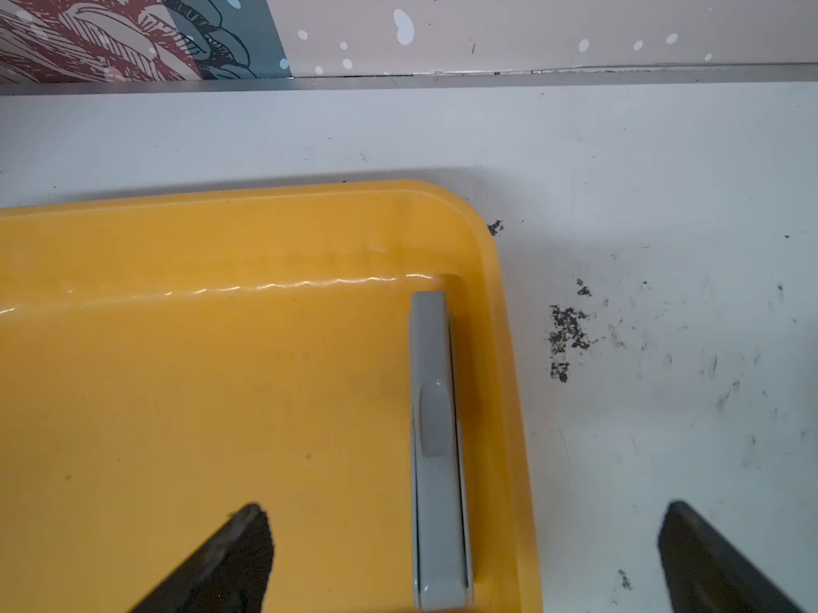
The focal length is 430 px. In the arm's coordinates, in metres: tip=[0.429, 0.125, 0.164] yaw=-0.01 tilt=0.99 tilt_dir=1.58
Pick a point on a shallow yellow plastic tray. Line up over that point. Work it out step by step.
Shallow yellow plastic tray: pixel (126, 368)
Spot straight below the gripper: (477, 537)
Gap right in the image ≈ -0.213 m
Gap up in the image ≈ 0.082 m
Image right, in the arm's axes = (cos(yaw), sin(yaw)) = (cos(-0.01), sin(-0.01)) = (1.000, -0.010)
Image up, in the arm's axes = (-sin(yaw), cos(yaw)) = (0.010, 1.000)
Move = gap right · image right + gap up · image up = -0.213 · (1.000, -0.010) + 0.082 · (0.010, 1.000) = (-0.212, 0.084) m
New position = tip + move = (0.429, 0.125) + (-0.212, 0.084) = (0.217, 0.209) m
Length of the move = √((-0.212)² + 0.084²) = 0.228 m
Lined up before the move (within 0.02 m)? 0.228 ≥ 0.02, so no
